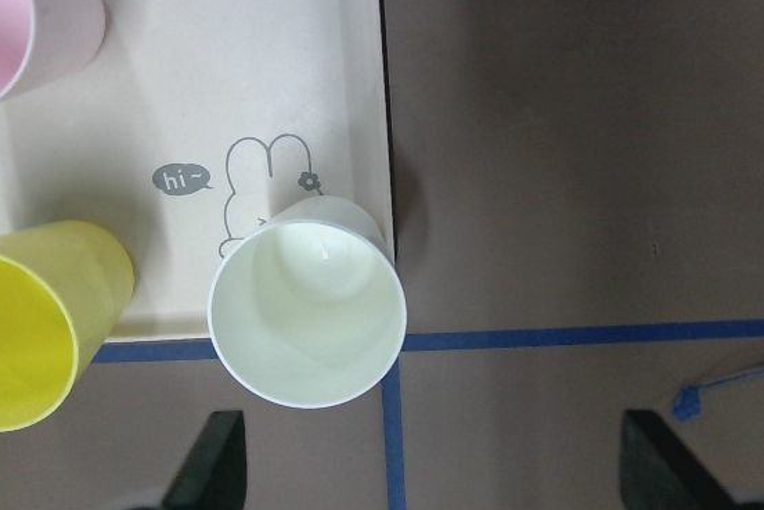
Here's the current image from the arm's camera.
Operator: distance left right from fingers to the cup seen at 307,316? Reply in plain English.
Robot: 5.4 cm to the left.
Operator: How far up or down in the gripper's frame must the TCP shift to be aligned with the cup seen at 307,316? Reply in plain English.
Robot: Move 2.1 cm down.
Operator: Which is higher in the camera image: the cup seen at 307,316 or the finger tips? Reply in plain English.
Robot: In the camera image, the cup seen at 307,316 appears higher than the finger tips.
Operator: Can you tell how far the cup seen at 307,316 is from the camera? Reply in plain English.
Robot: I'd estimate 31.6 cm.
